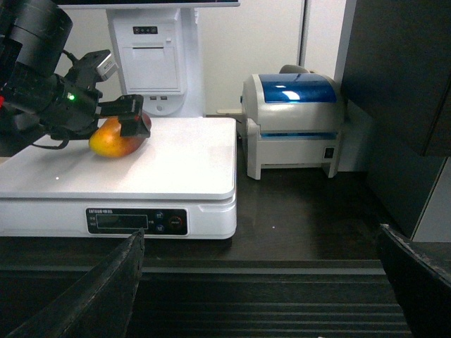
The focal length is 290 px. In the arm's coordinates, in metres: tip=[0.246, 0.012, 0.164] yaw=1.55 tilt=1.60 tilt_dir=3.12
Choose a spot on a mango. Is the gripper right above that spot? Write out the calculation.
Mango: pixel (115, 139)
Going straight down, the gripper lands: below the picture
Offset right in the picture ≈ -0.180 m
Offset up in the picture ≈ 0.307 m
Picture right, in the arm's axes = (cos(yaw), sin(yaw)) = (cos(1.55), sin(1.55)) = (0.021, 1.000)
Picture up, in the arm's axes = (-sin(yaw), cos(yaw)) = (-1.000, 0.021)
Move = offset right × picture right + offset up × picture up = -0.180 × (0.021, 1.000) + 0.307 × (-1.000, 0.021) = (-0.311, -0.174) m
New position = tip + move = (0.246, 0.012) + (-0.311, -0.174) = (-0.065, -0.162) m
Length of the move = √((-0.311)² + (-0.174)²) = 0.356 m
Lined up (within 0.02 m)? 0.356 ≥ 0.02, so no
